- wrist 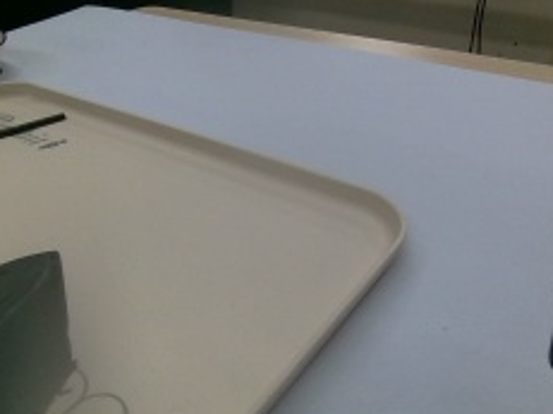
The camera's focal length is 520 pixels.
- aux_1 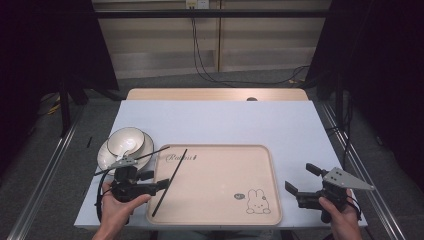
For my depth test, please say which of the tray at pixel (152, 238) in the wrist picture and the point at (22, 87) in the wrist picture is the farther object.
the point at (22, 87) in the wrist picture

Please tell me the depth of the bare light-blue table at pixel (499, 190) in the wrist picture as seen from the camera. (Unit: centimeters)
approximately 29.2 cm

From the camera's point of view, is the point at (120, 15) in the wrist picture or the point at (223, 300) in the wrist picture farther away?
the point at (120, 15) in the wrist picture

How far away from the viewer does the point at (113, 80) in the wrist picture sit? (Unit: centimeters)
approximately 45.4 cm

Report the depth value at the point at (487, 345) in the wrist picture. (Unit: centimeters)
approximately 19.9 cm

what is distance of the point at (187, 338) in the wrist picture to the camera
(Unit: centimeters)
approximately 20.6 cm

